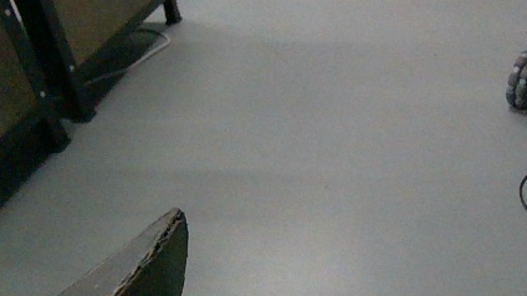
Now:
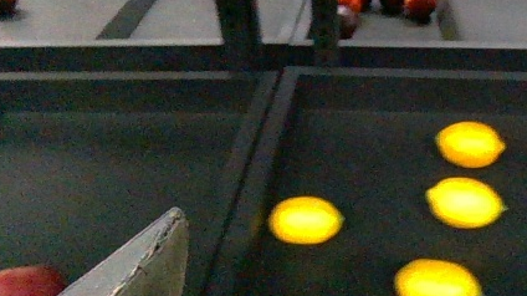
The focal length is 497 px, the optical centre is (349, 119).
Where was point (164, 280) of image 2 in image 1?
on the gripper
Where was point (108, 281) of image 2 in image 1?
on the gripper
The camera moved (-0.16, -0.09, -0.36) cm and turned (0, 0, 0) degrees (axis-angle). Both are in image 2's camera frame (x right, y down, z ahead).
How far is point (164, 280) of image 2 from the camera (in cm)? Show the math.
In image 1: it moves with the camera, so can't triangulate
Depth: about 8.7 cm
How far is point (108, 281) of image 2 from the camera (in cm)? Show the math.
In image 1: it moves with the camera, so can't triangulate
Depth: about 7.5 cm
